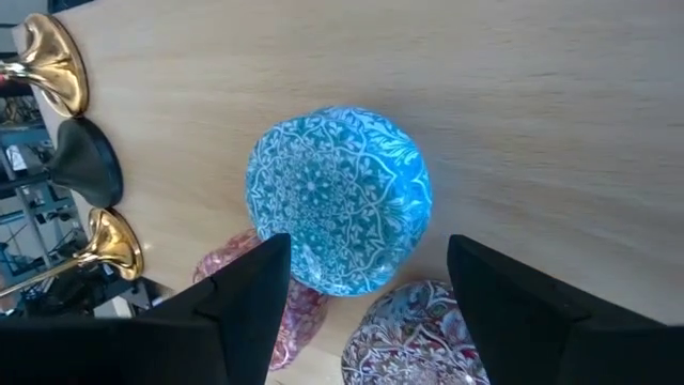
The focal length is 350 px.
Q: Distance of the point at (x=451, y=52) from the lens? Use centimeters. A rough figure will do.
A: 11
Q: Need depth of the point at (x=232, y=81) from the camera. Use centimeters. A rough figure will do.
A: 16
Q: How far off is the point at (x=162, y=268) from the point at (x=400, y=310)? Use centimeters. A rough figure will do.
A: 21
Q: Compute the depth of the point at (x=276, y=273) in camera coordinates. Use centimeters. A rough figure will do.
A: 9
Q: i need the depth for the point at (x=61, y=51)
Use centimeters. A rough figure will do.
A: 22
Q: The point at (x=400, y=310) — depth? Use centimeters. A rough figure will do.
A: 12
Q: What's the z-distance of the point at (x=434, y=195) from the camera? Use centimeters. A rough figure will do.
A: 13
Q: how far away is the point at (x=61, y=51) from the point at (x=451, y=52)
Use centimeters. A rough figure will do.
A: 25
